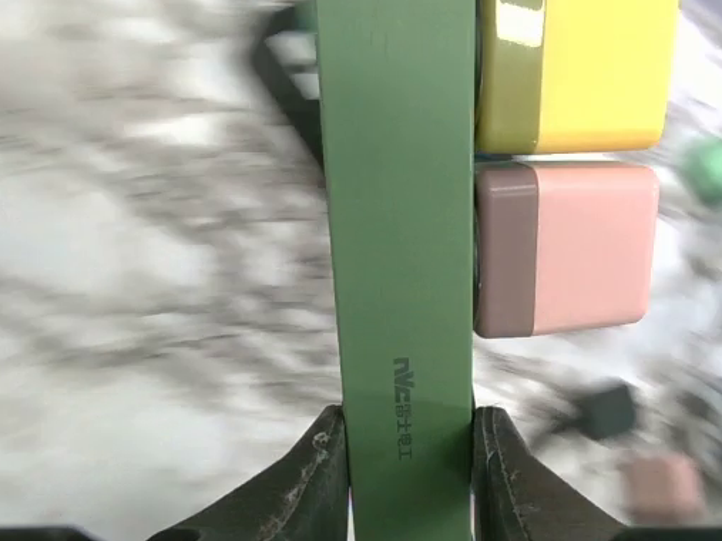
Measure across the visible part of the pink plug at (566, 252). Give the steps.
Real size ≈ 4.0 cm
Edges: (566, 164), (566, 331)
Size in the image = 331 - 164 = 167 px
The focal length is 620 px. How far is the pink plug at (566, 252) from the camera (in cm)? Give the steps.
Depth = focal length × real size / size in the image = 620 × 4.0 / 167 = 14.9 cm
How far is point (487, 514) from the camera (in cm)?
9.7
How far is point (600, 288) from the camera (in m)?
0.152
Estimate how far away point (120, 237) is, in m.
0.266
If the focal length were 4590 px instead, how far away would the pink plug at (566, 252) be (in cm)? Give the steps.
Depth = focal length × real size / size in the image = 4590 × 4.0 / 167 = 109.9 cm
